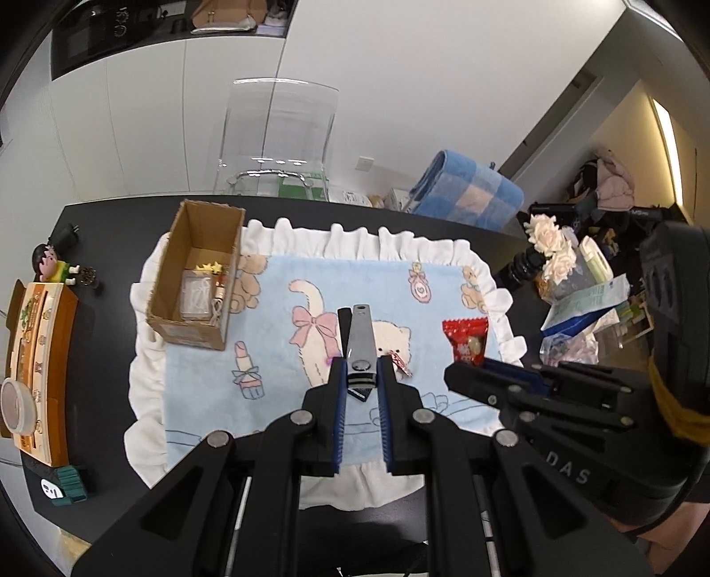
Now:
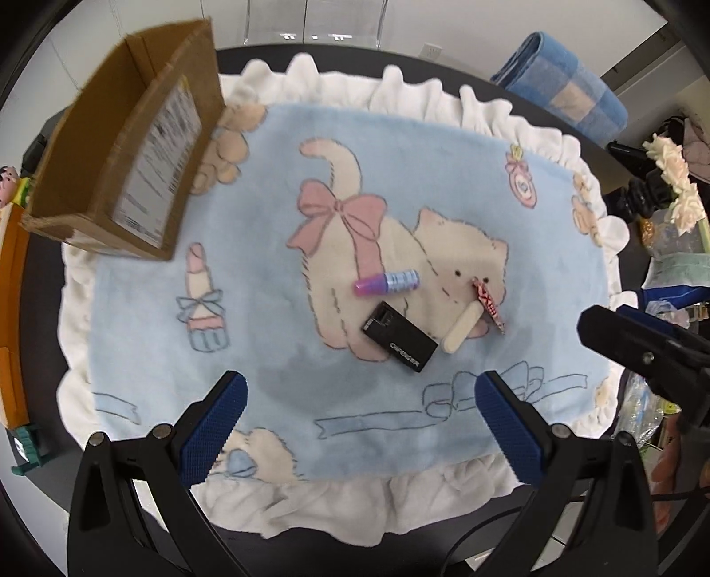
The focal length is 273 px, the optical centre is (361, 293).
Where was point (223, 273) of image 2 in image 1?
[257, 357]
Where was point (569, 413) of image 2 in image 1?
[477, 422]
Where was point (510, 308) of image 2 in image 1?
[415, 364]
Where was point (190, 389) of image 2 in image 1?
[242, 420]
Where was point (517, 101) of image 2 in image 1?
[421, 222]
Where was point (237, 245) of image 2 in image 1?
[263, 342]
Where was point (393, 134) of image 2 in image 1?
[338, 273]
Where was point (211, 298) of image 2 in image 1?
[253, 371]
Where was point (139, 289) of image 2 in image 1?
[204, 366]
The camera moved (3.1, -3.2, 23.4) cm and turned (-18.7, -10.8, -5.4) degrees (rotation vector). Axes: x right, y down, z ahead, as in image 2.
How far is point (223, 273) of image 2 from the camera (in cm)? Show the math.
Same point in image 1: (257, 357)
Lens distortion: too large to triangulate
Depth ≈ 21.7 cm
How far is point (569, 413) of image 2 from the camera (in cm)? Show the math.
Same point in image 1: (477, 422)
Lens distortion: too large to triangulate
Depth ≈ 27.1 cm
